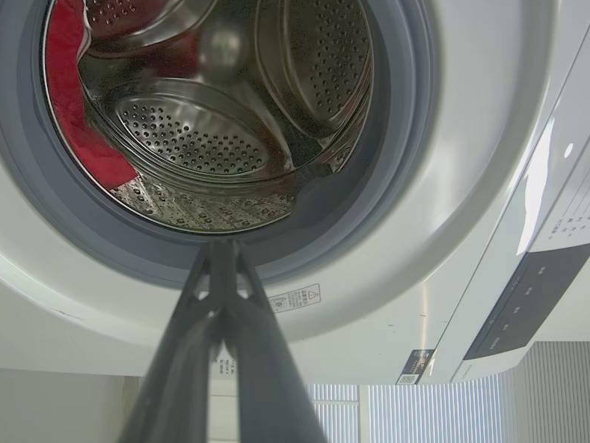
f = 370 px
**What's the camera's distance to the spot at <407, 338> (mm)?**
~414 millimetres.

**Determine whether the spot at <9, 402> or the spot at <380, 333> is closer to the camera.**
The spot at <380, 333>.

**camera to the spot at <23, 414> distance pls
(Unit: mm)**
~741 millimetres.

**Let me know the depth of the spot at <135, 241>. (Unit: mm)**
~364 millimetres.

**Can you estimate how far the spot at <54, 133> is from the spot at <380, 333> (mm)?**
~399 millimetres.

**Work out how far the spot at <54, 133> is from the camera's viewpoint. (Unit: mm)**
~342 millimetres.

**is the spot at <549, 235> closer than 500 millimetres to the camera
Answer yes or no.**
Yes.

